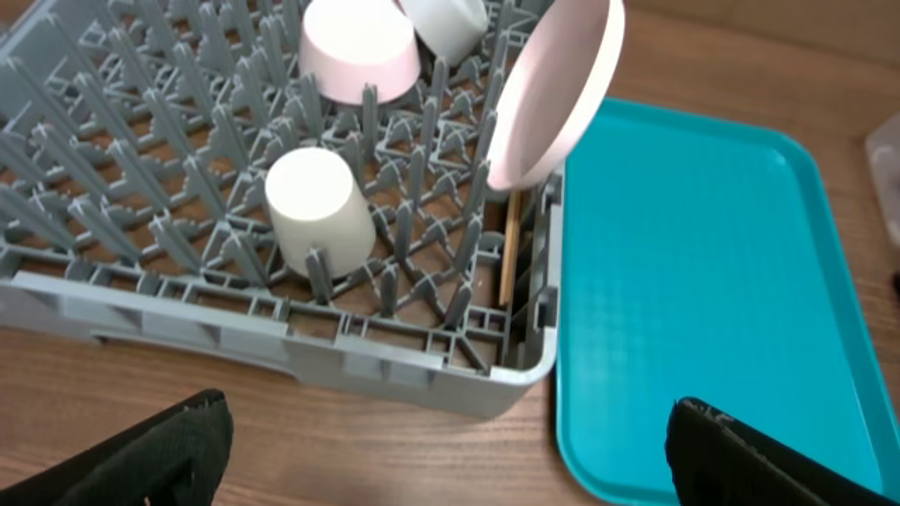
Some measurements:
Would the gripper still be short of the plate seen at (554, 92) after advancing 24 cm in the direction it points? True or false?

True.

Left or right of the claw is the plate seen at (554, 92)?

For the plate seen at (554, 92), it's right.

